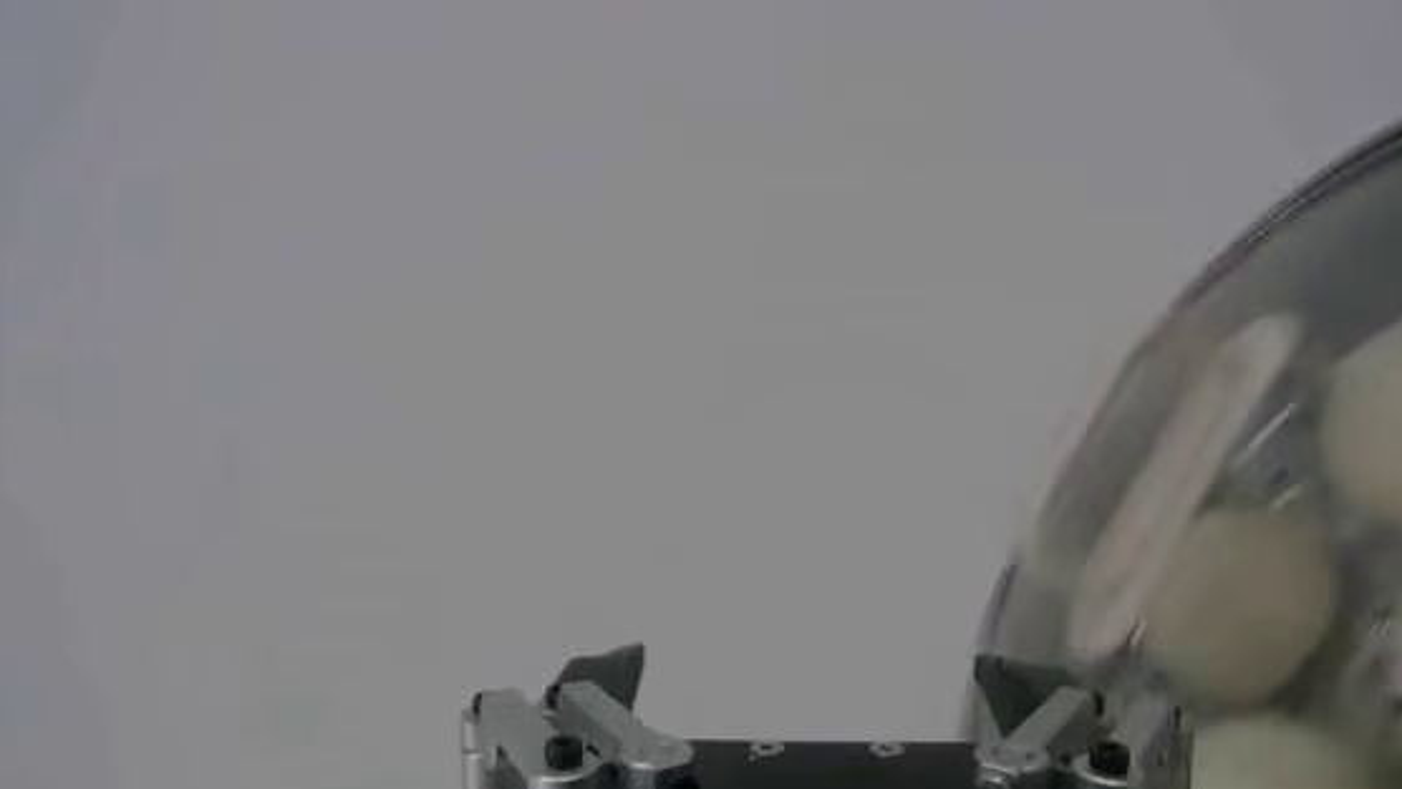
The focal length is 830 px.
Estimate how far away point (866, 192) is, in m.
0.534
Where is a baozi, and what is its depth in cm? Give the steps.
Pixel: (1249, 606)
Edges: (1203, 704), (1281, 513)
Size in pixels = √((1281 − 1203)² + (704 − 513)²) = 206 px
True size ≈ 7.7 cm
Depth = focal length × true size ÷ size in pixels = 830 × 7.7 ÷ 206 = 31.0 cm
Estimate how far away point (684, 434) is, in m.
0.527
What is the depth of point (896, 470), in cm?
54.3
